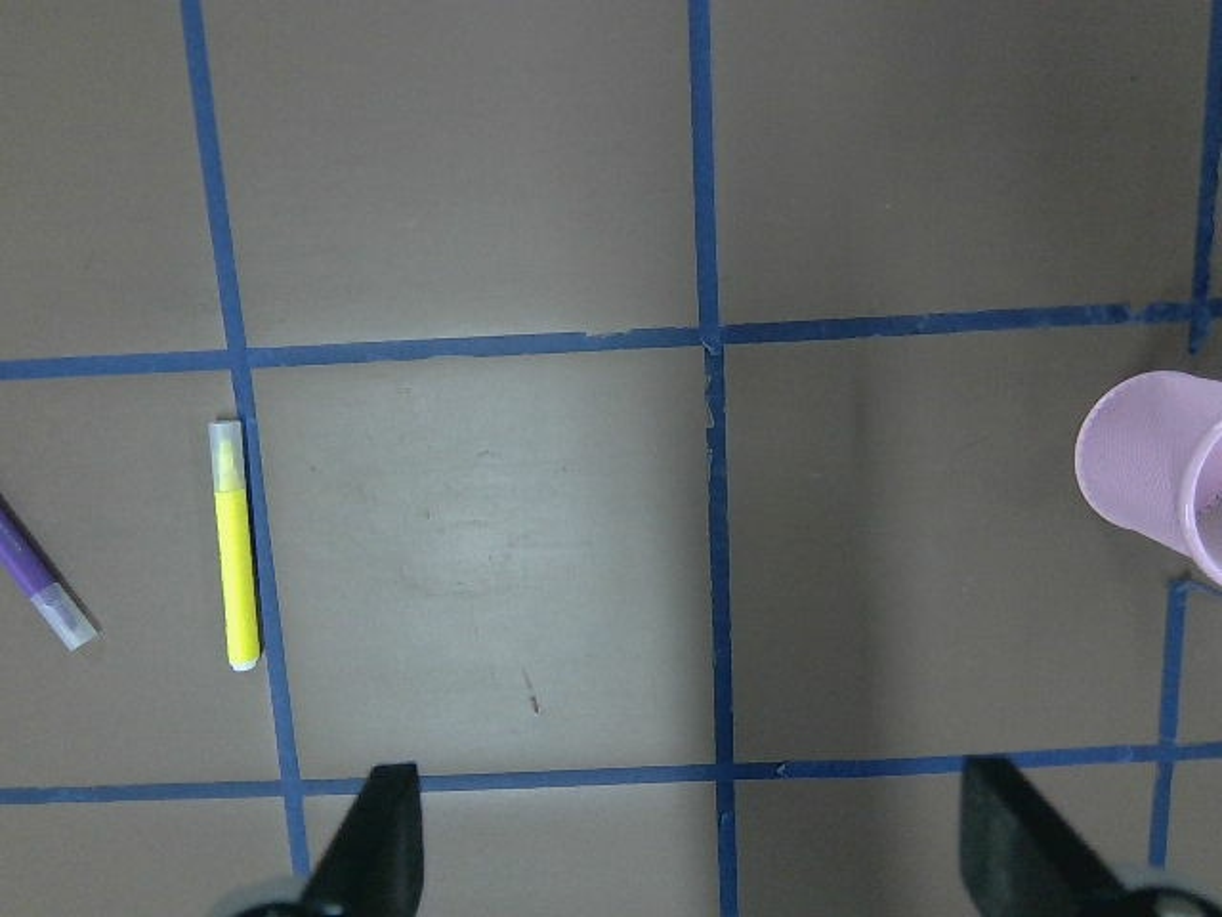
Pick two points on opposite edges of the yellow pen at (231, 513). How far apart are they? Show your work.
True span ≈ 13.2 cm
Opposite edges: (224, 421), (245, 668)
Span in the image = √((245 - 224)² + (668 - 421)²) = 248 px
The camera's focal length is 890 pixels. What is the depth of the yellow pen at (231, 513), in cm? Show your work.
Distance = focal length · true span / span in the image = 890 · 13.2 / 248 = 47.4 cm
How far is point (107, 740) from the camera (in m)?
0.49
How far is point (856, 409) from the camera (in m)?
0.45
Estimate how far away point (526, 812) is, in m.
0.50
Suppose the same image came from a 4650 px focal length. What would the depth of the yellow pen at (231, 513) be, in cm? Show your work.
Distance = focal length · true span / span in the image = 4650 · 13.2 / 248 = 247.5 cm
